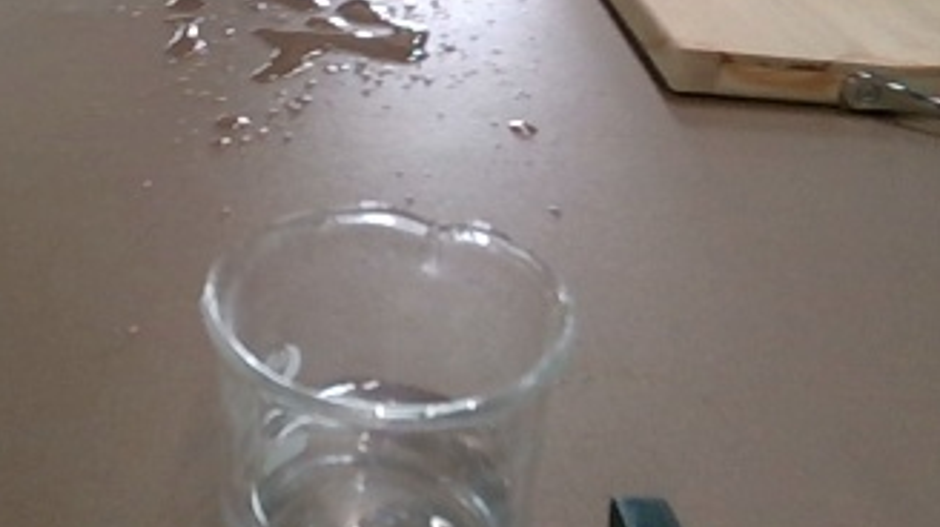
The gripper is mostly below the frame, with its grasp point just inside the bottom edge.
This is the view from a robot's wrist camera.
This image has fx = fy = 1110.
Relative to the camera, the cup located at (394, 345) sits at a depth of 24 cm.
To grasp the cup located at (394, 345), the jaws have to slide right.
